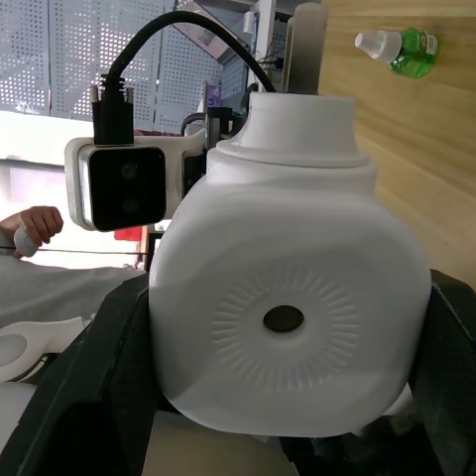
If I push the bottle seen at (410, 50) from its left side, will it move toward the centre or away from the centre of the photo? Away from the centre
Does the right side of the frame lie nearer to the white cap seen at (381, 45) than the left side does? Yes
